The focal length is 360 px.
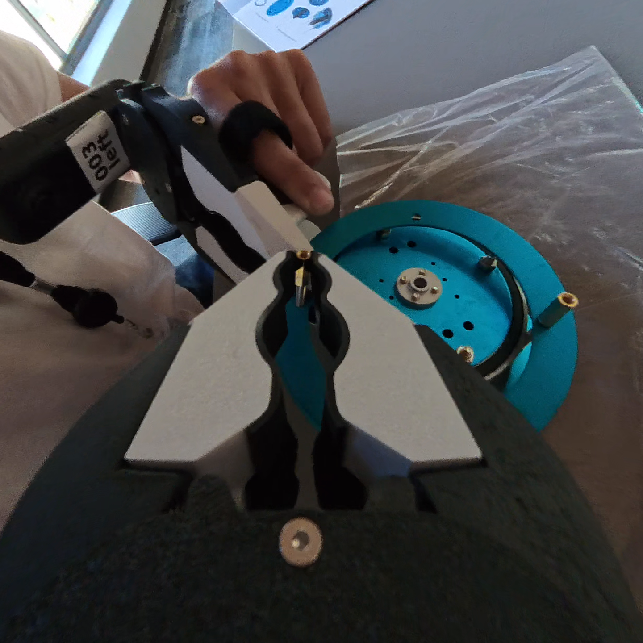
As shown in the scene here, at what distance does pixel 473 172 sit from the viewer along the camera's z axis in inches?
8.69

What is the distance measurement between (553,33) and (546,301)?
23.3 cm

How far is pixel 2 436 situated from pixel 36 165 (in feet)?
0.597

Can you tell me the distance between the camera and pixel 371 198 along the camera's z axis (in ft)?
0.786

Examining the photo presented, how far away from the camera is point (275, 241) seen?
6.09 inches

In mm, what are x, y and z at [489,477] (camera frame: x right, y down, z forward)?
(28, 26, 65)

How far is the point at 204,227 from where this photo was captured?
19.7cm

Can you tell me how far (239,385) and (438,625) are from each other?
0.051m

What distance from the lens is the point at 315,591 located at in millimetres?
48

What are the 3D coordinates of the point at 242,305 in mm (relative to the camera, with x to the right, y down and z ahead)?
(-23, -5, 102)

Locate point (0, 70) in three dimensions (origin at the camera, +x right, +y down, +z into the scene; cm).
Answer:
(-28.0, -22.0, 28.5)

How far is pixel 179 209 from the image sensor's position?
0.657 feet

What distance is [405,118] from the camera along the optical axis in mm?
262

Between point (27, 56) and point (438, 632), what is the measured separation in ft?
1.574

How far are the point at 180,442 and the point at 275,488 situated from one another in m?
0.129

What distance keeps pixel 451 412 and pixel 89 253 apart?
32.9 centimetres

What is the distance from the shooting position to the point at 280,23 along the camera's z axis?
407 millimetres

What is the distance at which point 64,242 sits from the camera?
0.283m
